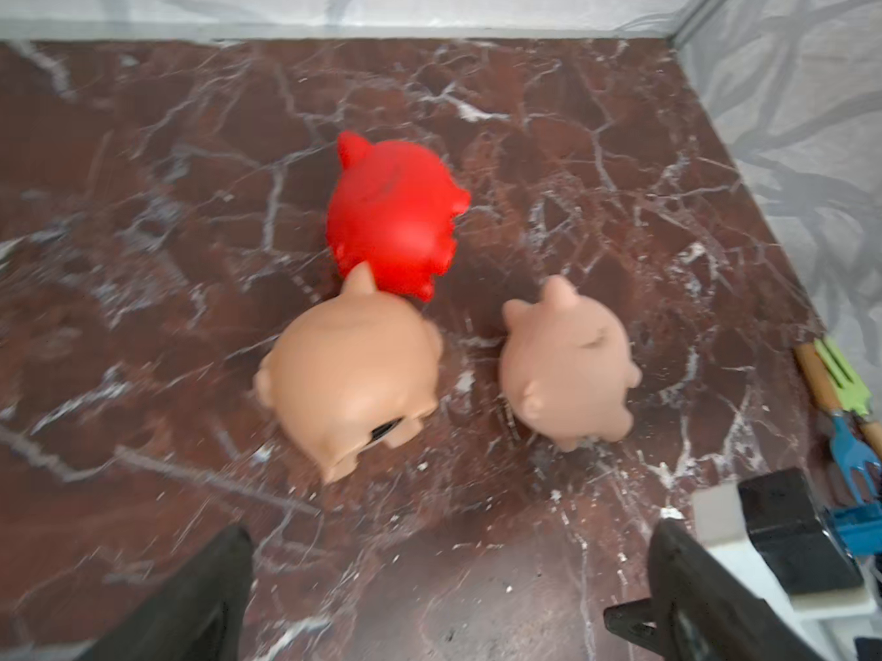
Work out how far the peach-tan plastic piggy bank at pixel (569, 371) is from the camera's viewpoint.
a) 16cm
b) 3cm
c) 33cm
d) 7cm
c
The peach-tan plastic piggy bank at pixel (569, 371) — how wide is it in reality?
a) 6cm
b) 20cm
c) 11cm
c
